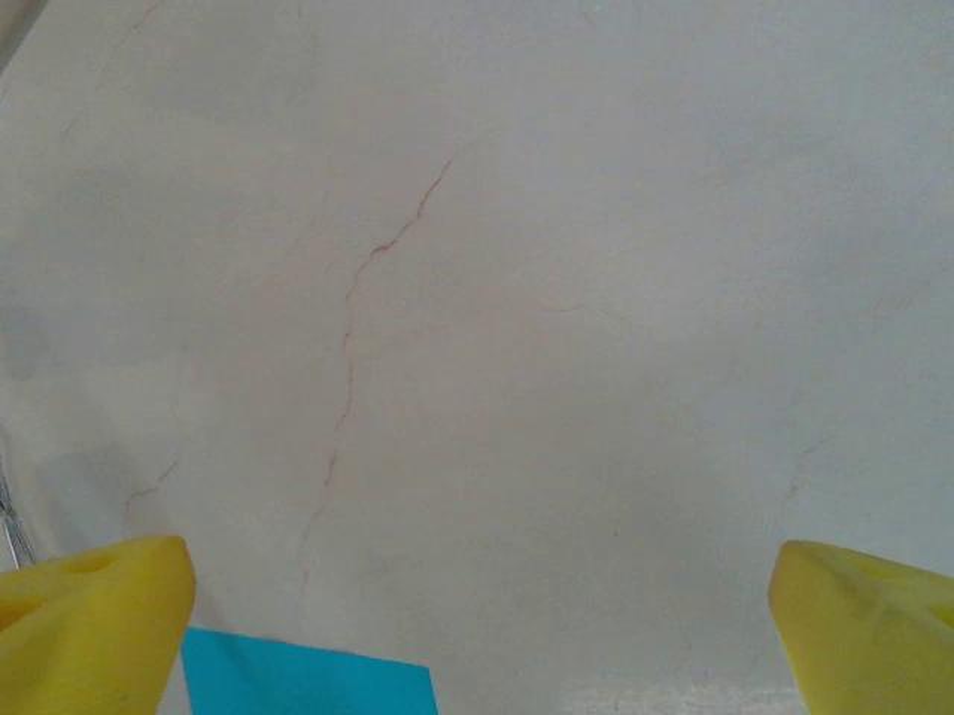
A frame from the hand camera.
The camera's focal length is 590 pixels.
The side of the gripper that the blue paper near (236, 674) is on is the left.
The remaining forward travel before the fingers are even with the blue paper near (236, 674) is 5.5 inches.
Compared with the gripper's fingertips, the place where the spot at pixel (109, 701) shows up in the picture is lower.
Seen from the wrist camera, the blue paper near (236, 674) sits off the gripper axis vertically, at 9.0 inches down.
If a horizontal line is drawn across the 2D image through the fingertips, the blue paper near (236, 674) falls below it.
